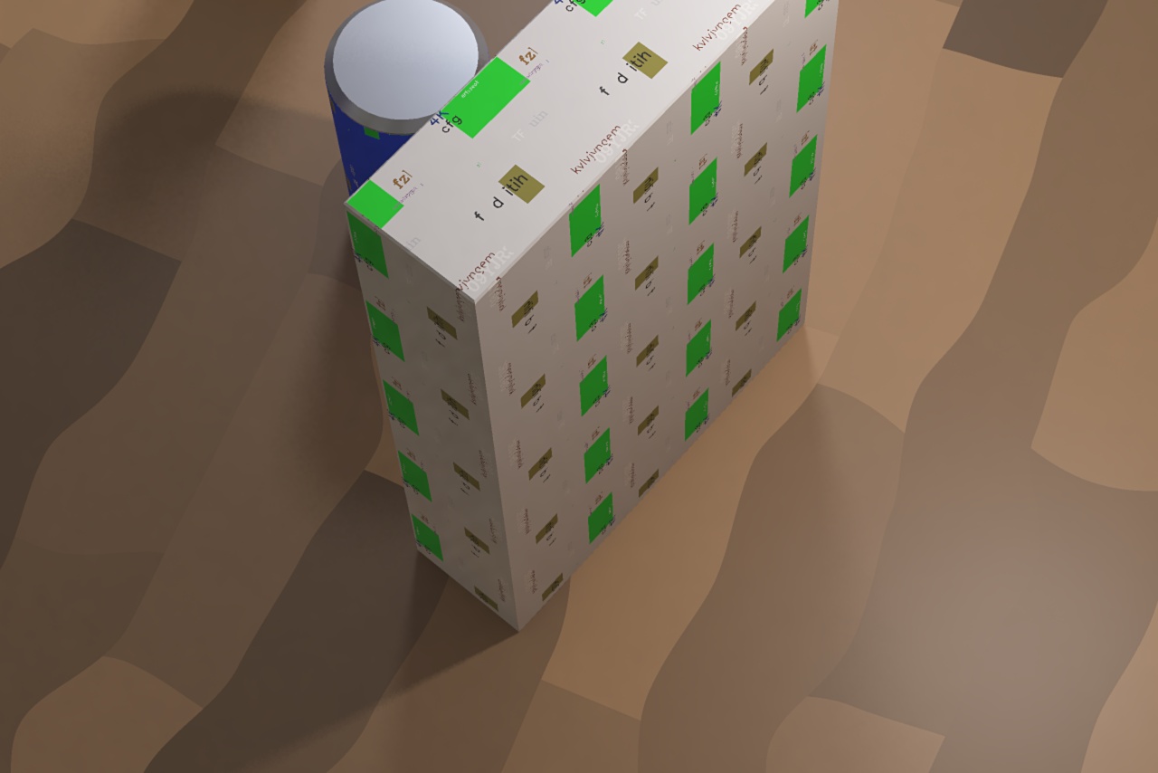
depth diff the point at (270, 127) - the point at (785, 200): 18 centimetres
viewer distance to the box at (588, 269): 88 centimetres
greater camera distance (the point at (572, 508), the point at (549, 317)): the point at (572, 508)
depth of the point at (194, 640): 107 centimetres
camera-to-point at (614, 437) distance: 101 centimetres
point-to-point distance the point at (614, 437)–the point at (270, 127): 26 centimetres
